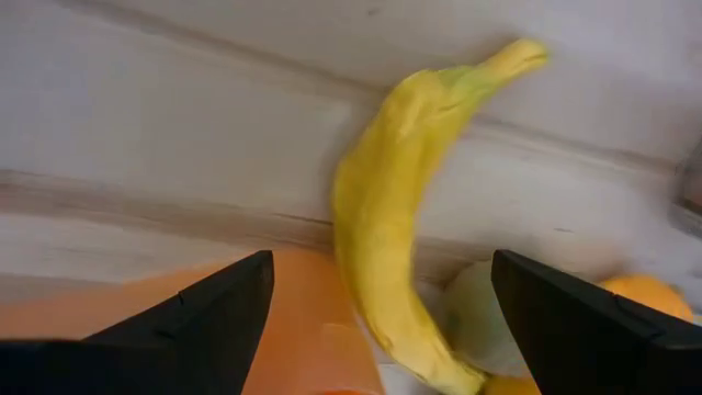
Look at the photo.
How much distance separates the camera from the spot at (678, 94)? 14.2 centimeters
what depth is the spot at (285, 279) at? 13.6 centimeters
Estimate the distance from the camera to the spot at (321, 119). 12.1 centimeters
